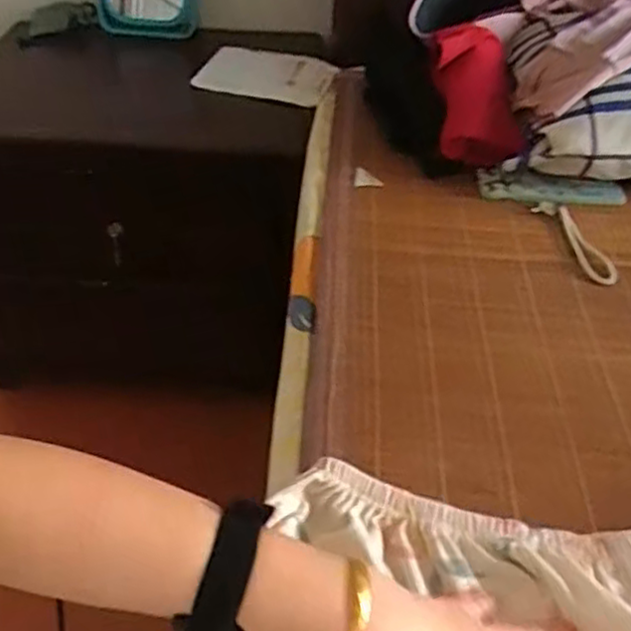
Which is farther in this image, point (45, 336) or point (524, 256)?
point (45, 336)

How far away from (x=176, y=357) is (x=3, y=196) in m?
0.37

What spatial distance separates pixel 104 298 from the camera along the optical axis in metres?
1.06

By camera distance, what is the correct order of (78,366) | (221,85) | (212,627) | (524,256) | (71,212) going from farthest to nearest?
(78,366)
(221,85)
(71,212)
(524,256)
(212,627)

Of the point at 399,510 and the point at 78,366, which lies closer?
the point at 399,510

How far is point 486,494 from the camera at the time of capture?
1.715ft

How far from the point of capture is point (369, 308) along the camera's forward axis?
0.66 m

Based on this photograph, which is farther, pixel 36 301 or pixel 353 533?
pixel 36 301

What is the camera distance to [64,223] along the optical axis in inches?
37.59

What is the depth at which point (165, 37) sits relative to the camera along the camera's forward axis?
1.20 meters

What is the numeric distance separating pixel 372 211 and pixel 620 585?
1.547 ft

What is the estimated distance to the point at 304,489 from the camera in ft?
1.60

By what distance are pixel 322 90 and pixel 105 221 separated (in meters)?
0.37

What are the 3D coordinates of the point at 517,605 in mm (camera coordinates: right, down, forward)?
(128, 184, 447)

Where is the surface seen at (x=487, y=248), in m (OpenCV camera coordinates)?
(0.182, -0.071, 0.751)

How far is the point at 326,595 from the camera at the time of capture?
1.139 feet

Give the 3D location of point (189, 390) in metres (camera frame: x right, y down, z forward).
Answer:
(-0.215, 0.127, 1.201)

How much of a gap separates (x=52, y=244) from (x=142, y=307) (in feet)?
0.55

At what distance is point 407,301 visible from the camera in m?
0.68

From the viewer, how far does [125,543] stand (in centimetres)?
32.2

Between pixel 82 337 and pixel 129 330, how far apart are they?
79 mm

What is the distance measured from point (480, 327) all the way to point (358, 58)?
1.907 ft

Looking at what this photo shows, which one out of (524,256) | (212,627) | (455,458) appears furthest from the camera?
(524,256)
